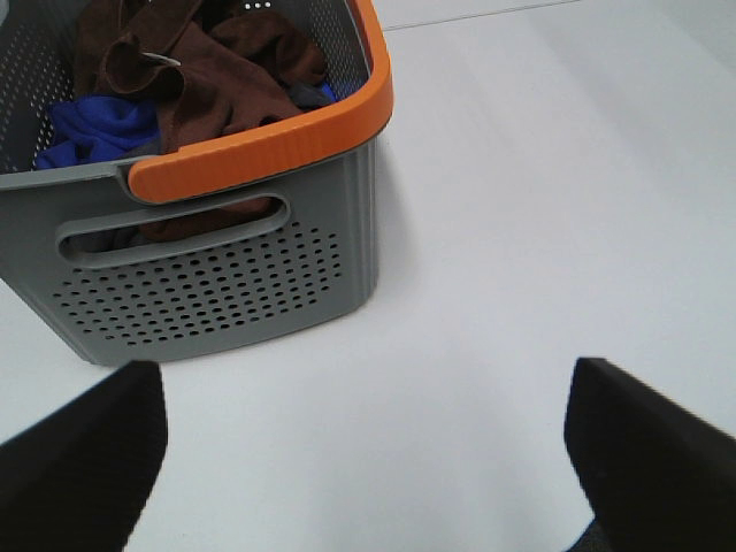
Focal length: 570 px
From the viewpoint of this photo, the grey basket at (x=220, y=293) is 0.361 m away.
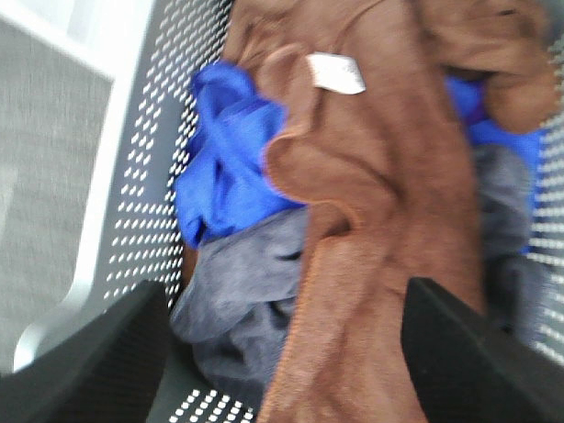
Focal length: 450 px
From the viewpoint of this photo, the perforated grey basket at (x=142, y=176) is 0.282 m away.
